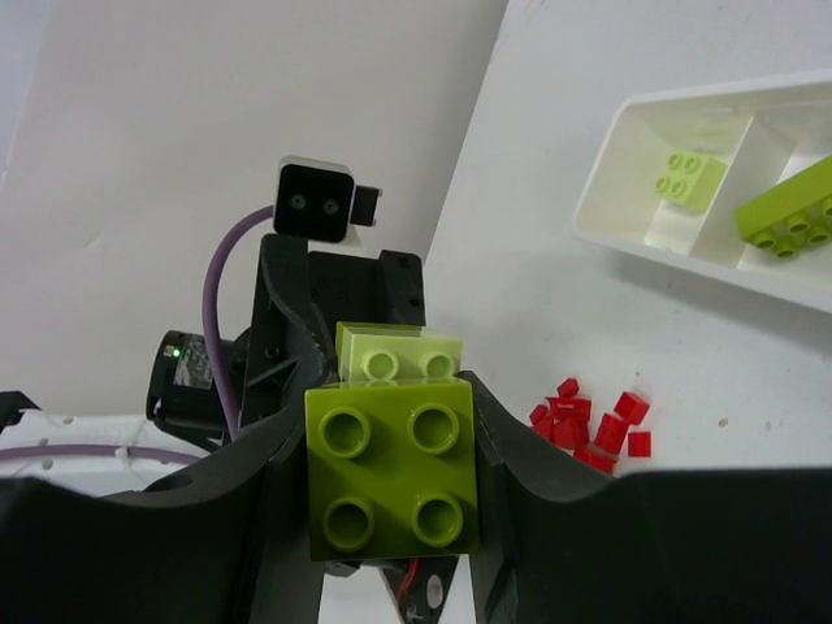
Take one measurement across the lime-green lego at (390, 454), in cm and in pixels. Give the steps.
Physical span ~ 3.3 cm
Opposite edges: (387, 383), (395, 557)
Span in pixels = sqrt((395 - 387)**2 + (557 - 383)**2) = 174 px
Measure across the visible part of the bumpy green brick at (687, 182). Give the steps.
Physical span ~ 3.1 cm
Opposite edges: (678, 202), (702, 155)
Span in pixels = sqrt((702 - 678)**2 + (202 - 155)**2) = 53 px
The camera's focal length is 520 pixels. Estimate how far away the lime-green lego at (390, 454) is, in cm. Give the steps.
Distance from the camera = focal length * physical span / span in pixels = 520 * 3.3 / 174 = 9.9 cm
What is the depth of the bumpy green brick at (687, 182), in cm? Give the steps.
Distance from the camera = focal length * physical span / span in pixels = 520 * 3.1 / 53 = 30.4 cm
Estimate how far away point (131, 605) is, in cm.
4.5
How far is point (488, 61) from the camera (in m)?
0.834
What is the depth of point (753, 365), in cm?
27.4
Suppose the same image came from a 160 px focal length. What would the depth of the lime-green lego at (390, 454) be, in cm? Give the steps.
Distance from the camera = focal length * physical span / span in pixels = 160 * 3.3 / 174 = 3.0 cm
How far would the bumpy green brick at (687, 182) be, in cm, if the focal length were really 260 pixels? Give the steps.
Distance from the camera = focal length * physical span / span in pixels = 260 * 3.1 / 53 = 15.2 cm
